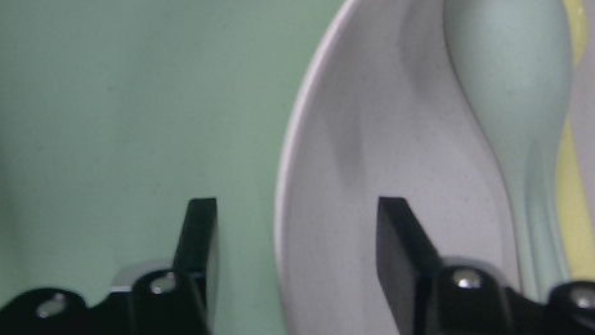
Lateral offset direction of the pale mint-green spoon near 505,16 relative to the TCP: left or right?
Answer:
right
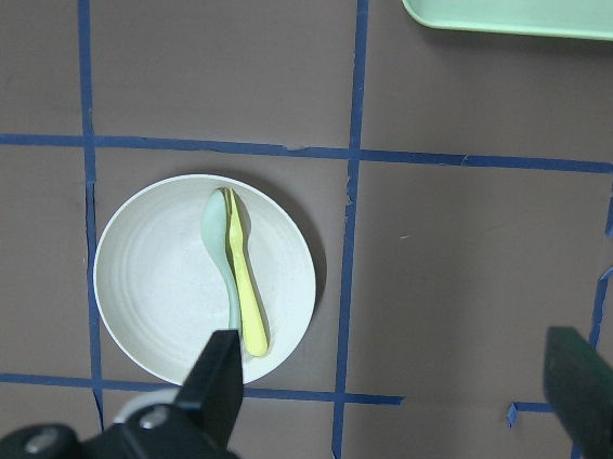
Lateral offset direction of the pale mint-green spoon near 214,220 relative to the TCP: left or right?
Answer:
left
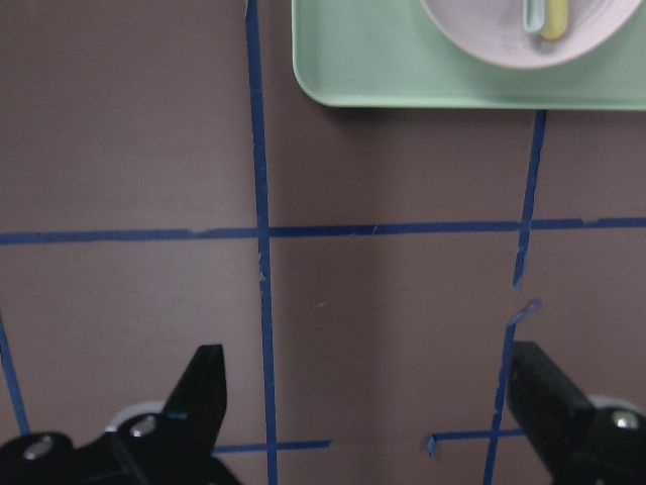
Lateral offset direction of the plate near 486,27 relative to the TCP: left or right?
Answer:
right
